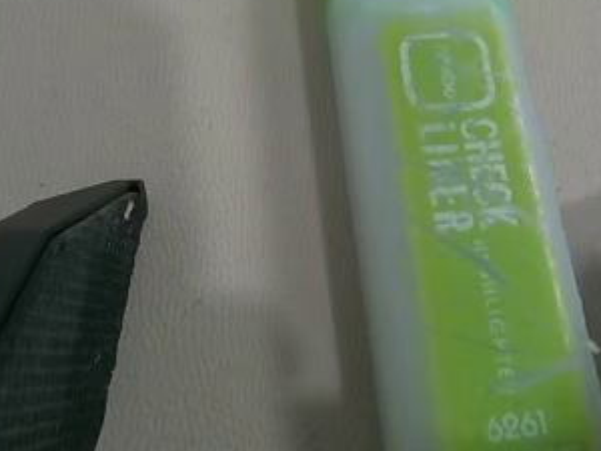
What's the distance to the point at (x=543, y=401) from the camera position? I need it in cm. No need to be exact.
9 cm
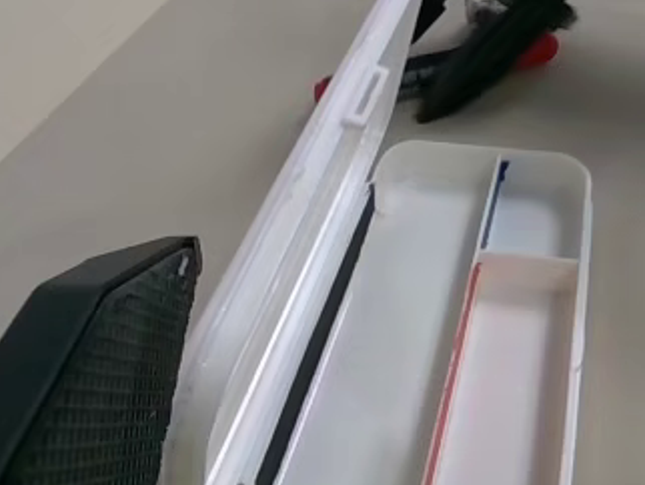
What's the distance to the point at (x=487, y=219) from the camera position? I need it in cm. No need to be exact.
28 cm
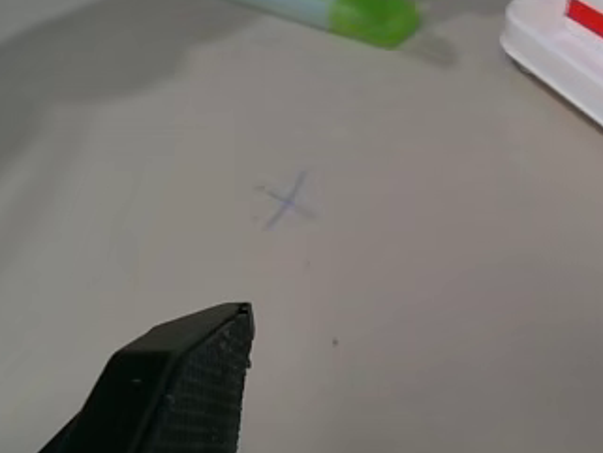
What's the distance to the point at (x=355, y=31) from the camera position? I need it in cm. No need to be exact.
33 cm
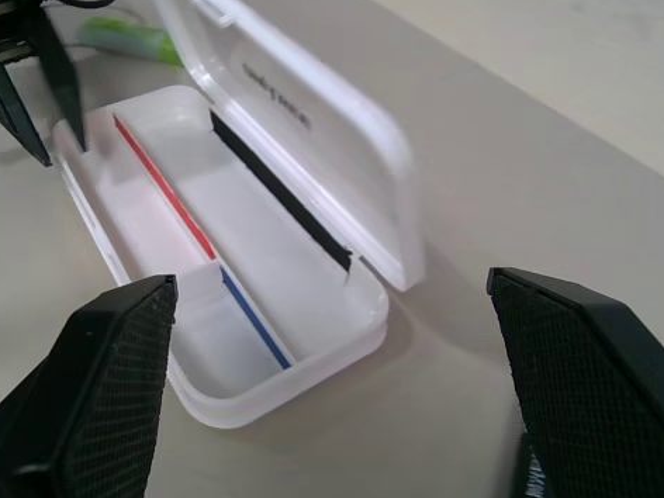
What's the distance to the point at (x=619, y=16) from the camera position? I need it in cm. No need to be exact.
42 cm
